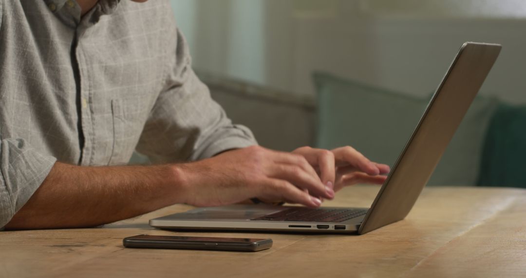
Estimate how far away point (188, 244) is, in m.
1.36
